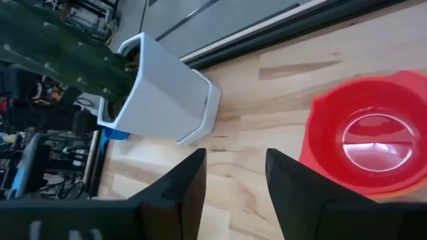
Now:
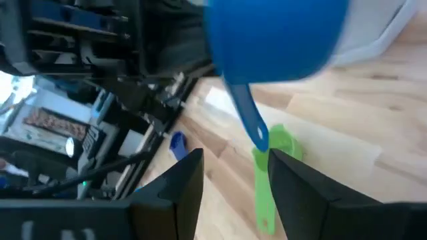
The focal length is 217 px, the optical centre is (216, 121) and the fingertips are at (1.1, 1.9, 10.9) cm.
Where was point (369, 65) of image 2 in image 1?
[208, 139]
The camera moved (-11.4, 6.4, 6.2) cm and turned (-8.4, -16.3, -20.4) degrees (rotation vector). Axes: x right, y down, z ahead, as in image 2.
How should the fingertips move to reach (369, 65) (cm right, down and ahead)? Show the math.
Match in image 1: (208, 139)
Lens distortion: small
Without the rotation = (208, 139) rotated by (8.4, 16.3, 20.4) degrees = (269, 115)
Parallax in x = 269 - 369 = -100 px
Pixels from centre = 269 - 216 = 53 px
Depth = (focal length * move right - pixels from centre * move ahead) / parallax = (217 * (-11.4) - 53 * 6.2) / (-100) = (-2473.8 - 328.6) / (-100) = -2802.4 / (-100) = 28.0 cm
Right of the camera ~ 20.0 cm
Down from the camera ~ -7.4 cm
Offset = (right, down, depth) - fingertips = (20.0, -7.4, 28.0) - (1.1, 1.9, 10.9) = (18.9, -9.3, 17.1) cm
Between the fingers? no
